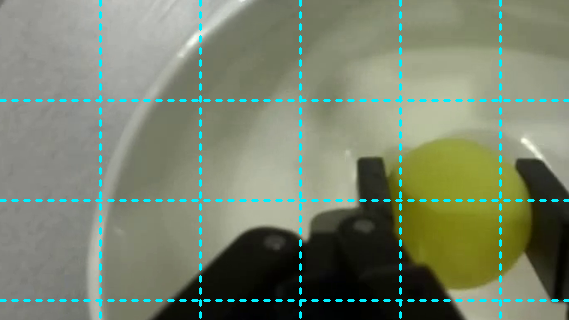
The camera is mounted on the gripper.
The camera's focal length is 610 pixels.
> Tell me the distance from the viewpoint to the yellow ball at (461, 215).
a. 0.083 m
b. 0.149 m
b. 0.149 m
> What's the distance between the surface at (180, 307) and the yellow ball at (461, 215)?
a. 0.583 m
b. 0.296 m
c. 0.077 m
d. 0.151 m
c. 0.077 m
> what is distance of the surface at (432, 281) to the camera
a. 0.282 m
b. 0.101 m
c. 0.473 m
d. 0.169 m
b. 0.101 m
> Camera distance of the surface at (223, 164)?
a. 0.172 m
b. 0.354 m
a. 0.172 m
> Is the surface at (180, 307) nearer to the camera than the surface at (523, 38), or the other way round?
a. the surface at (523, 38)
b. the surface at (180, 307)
b. the surface at (180, 307)
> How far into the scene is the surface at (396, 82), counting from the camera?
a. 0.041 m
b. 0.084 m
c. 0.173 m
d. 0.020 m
c. 0.173 m
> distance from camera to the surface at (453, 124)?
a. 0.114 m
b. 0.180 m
b. 0.180 m
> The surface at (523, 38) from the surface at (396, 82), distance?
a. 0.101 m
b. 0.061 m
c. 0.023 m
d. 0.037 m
d. 0.037 m
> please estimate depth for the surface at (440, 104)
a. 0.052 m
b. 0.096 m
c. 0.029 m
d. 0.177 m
d. 0.177 m
